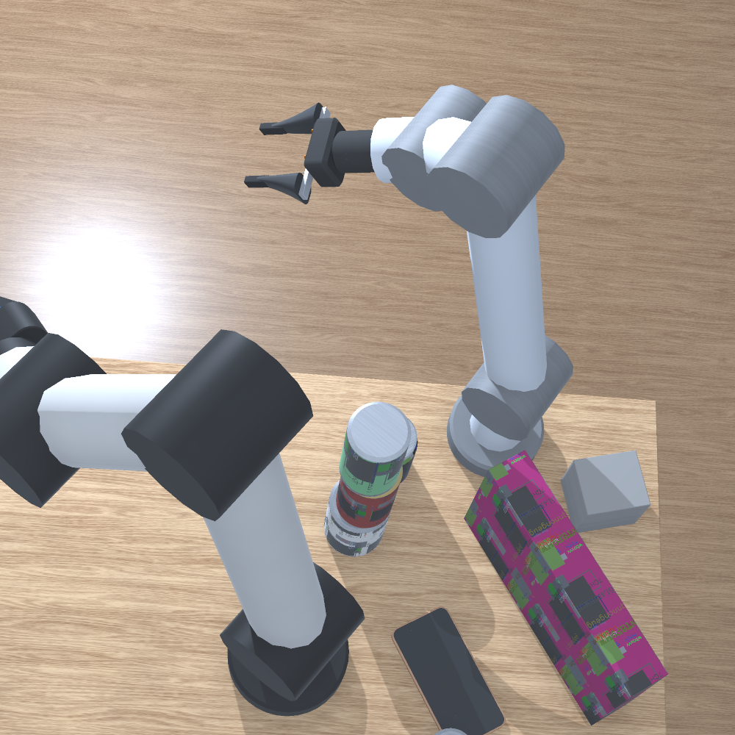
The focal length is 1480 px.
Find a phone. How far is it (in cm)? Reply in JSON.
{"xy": [447, 674], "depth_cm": 176.8}
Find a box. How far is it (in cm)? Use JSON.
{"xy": [561, 589], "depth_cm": 163.9}
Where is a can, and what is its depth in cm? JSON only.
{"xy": [374, 448], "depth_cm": 150.3}
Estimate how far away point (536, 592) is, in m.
1.725
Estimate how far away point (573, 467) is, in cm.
181.6
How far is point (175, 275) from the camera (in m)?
2.684
